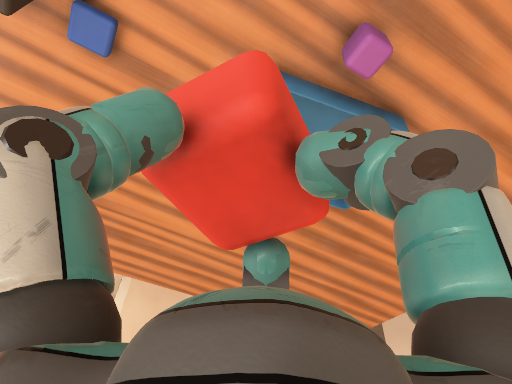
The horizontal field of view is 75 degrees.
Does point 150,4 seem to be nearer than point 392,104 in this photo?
Yes

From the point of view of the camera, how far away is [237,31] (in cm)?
40.5

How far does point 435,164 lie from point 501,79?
473 mm

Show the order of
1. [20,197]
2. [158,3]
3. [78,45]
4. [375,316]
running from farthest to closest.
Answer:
[375,316] > [78,45] > [158,3] > [20,197]

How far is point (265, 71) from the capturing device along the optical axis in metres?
0.121

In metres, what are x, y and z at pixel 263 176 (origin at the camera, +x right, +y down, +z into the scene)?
(0.003, -0.006, 0.123)

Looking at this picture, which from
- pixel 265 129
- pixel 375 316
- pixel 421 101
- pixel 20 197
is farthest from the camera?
pixel 375 316

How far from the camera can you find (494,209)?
0.063 m

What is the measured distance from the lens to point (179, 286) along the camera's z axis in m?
0.882

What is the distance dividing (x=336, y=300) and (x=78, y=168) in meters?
0.911

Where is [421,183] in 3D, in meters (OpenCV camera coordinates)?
(0.037, -0.002, 0.074)

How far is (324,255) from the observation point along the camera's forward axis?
745mm

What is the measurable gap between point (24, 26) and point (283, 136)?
45.8 cm

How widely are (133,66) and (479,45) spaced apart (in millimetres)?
433

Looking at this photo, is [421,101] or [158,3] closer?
[158,3]

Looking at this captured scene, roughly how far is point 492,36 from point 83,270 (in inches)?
19.57

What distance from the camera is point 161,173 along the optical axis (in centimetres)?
12.2

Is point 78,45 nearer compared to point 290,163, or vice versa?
point 290,163

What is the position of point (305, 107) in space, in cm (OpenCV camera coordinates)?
(7.0, -11.9, 47.2)

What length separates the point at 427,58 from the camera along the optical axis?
16.46 inches

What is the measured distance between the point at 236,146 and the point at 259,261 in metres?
0.061

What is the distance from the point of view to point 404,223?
7.3 centimetres

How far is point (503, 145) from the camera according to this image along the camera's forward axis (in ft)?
1.665
